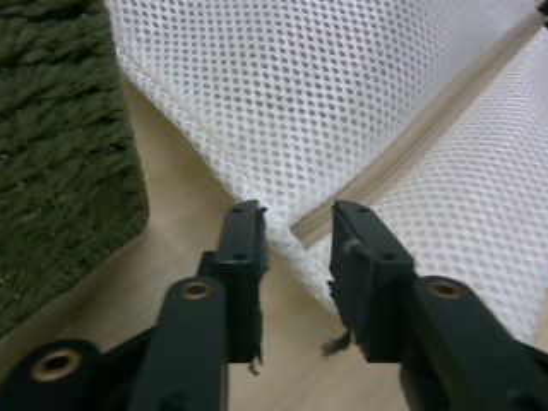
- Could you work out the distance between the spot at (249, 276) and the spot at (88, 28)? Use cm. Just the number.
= 6.6
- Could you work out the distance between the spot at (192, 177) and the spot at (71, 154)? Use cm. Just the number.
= 8.3
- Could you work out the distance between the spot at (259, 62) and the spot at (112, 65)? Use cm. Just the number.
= 11.0
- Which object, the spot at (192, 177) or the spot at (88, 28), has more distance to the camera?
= spot at (192, 177)
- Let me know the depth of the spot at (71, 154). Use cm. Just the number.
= 10.4
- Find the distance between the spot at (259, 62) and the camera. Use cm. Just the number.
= 19.1
